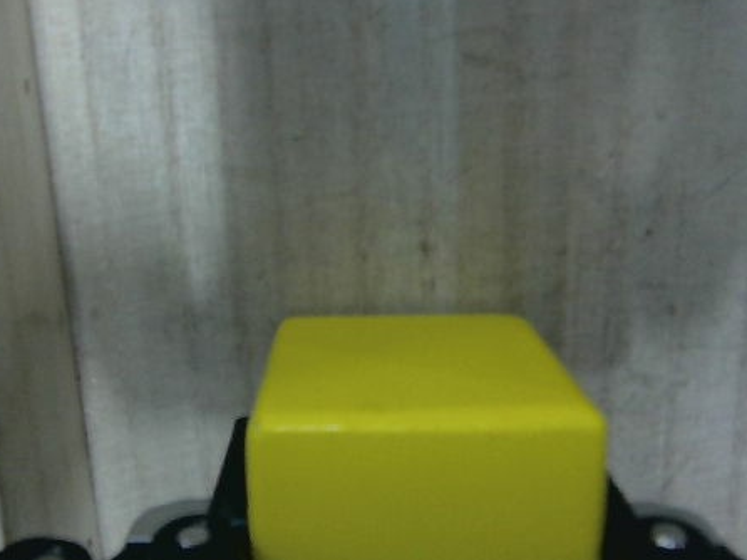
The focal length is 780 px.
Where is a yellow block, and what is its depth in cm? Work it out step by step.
Location: (427, 477)
Edges: (248, 463), (603, 463)
Apparent size = 603 - 248 = 355 px
True size: about 5.1 cm
Depth = focal length * true size / apparent size = 780 * 5.1 / 355 = 11.2 cm
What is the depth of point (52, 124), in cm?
14.8
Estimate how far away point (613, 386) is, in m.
0.167
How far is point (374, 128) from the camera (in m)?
0.151
